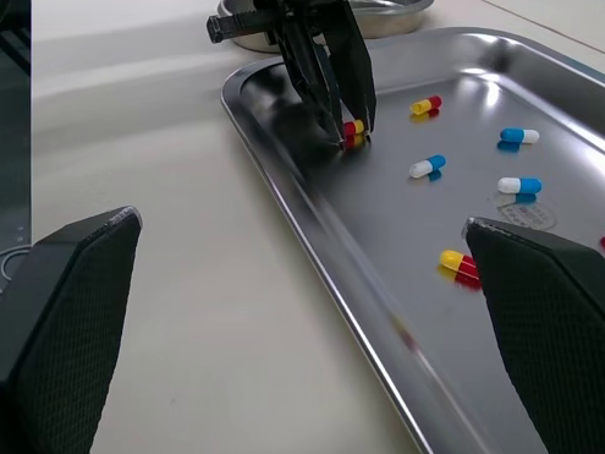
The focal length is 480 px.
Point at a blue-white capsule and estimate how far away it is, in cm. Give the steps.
Pixel: (507, 185)
Edge pixels: (498, 186), (540, 186)
Apparent size = 540 − 498 = 42 px
Actual size ≈ 1.9 cm
Depth = focal length × actual size / apparent size = 480 × 1.9 / 42 = 21.7 cm
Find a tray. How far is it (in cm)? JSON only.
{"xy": [372, 228], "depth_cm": 21.1}
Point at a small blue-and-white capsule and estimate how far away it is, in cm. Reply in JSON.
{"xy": [434, 162], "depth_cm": 24.1}
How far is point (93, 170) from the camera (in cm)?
25.1
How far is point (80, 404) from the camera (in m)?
0.07
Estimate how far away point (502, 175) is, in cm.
24.0
